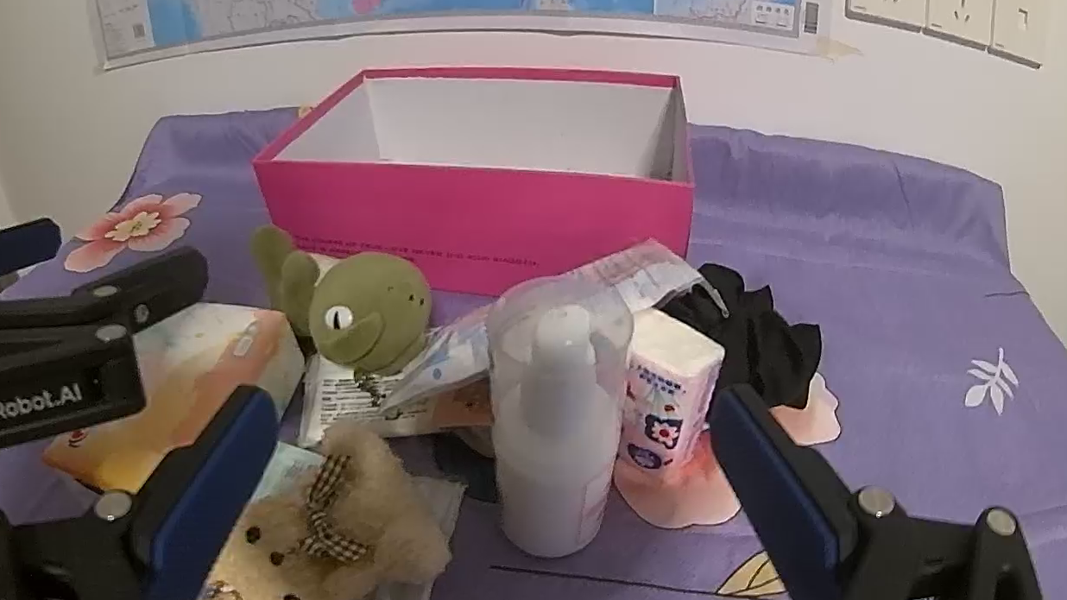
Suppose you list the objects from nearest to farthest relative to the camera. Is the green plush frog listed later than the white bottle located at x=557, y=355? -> yes
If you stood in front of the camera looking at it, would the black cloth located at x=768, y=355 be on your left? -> yes
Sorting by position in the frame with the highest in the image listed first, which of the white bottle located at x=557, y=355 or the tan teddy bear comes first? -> the white bottle
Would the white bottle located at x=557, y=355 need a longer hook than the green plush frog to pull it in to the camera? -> no
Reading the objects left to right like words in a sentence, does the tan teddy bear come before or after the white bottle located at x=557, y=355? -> before
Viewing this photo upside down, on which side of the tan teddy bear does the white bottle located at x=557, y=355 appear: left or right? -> left
